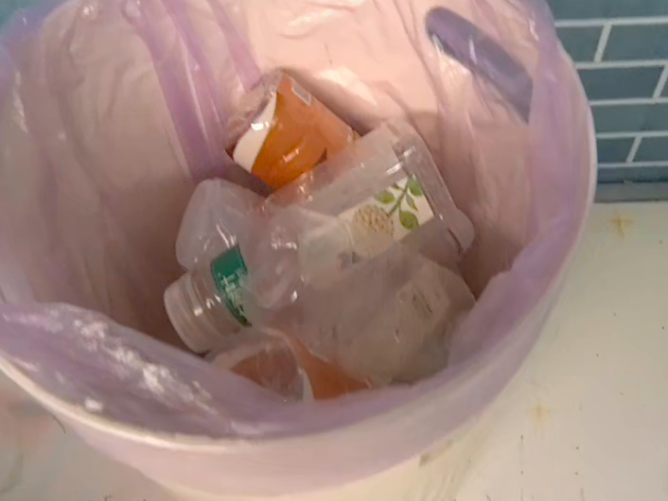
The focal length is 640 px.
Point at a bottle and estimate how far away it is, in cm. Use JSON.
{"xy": [288, 129], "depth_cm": 37.7}
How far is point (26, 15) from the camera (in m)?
0.294
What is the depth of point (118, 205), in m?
0.361
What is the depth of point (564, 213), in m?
0.241
